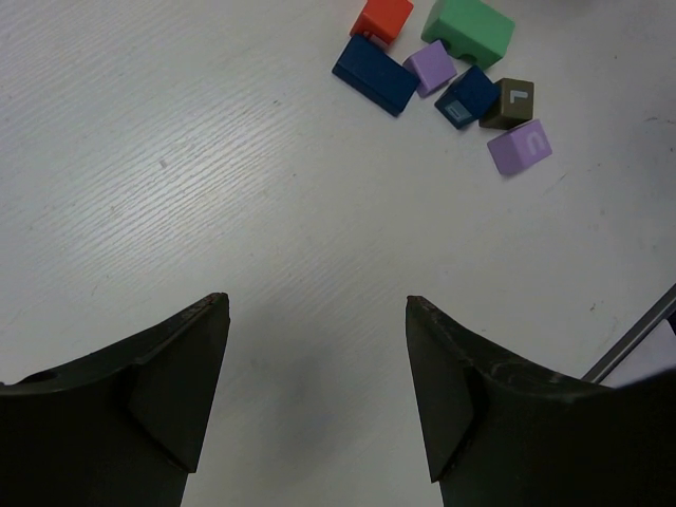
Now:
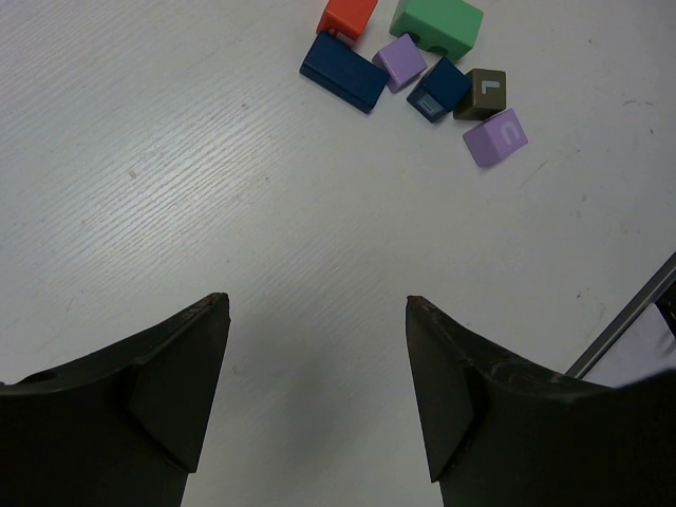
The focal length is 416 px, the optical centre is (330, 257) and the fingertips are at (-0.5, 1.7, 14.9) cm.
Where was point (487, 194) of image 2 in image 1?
[508, 203]
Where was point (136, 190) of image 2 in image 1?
[166, 180]
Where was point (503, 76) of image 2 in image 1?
[531, 87]
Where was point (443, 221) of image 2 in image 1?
[463, 226]
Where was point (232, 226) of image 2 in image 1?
[258, 220]
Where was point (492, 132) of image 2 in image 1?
[518, 141]
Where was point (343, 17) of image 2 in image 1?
[379, 20]
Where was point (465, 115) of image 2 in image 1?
[491, 123]
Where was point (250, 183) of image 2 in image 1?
[277, 178]
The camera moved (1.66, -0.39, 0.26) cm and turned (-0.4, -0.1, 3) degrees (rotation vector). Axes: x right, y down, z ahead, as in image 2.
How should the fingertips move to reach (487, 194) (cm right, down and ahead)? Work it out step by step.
Same point in image 1: (508, 203)
Lens distortion: small
With the camera's turn undone = (508, 203) rotated by (0.4, 0.1, -3) degrees = (506, 191)
Disparity in x = 506 - 487 = 19 px
Pixels from centre = 506 - 330 = 176 px
Depth = (focal length × move right - pixels from centre × move ahead) / disparity = (416 × 1.66 - 176 × 0.26) / 19 = (690.56 - 45.76) / 19 = 644.8 / 19 = 33.9 cm
Right of the camera = (x - centre x) × depth / focal length = (487 - 330) × 33.9 / 416 = 12.8 cm
Down from the camera = (y - centre y) × depth / focal length = (194 - 257) × 33.9 / 416 = -5.1 cm
Offset = (right, down, depth) - fingertips = (12.8, -5.1, 33.9) - (-0.5, 1.7, 14.9) = (13.3, -6.8, 19.0) cm
Between the fingers? no
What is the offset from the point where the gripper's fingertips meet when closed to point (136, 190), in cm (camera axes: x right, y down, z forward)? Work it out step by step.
Same point in image 1: (166, 180)
Lens distortion: small
With the camera's turn undone = (166, 180) rotated by (0.4, 0.1, -3) degrees = (163, 186)
Disparity in x = 163 - 136 = 27 px
Pixels from centre = 163 - 330 = -167 px
Depth = (focal length × move right - pixels from centre × move ahead) / disparity = (416 × 1.66 - (-167) × 0.26) / 27 = (690.56 - (-43.42)) / 27 = 733.98 / 27 = 27.2 cm
Right of the camera = (x - centre x) × depth / focal length = (136 - 330) × 27.2 / 416 = -12.7 cm
Down from the camera = (y - centre y) × depth / focal length = (190 - 257) × 27.2 / 416 = -4.4 cm
Offset = (right, down, depth) - fingertips = (-12.7, -4.4, 27.2) - (-0.5, 1.7, 14.9) = (-12.2, -6.1, 12.3) cm
Between the fingers? no
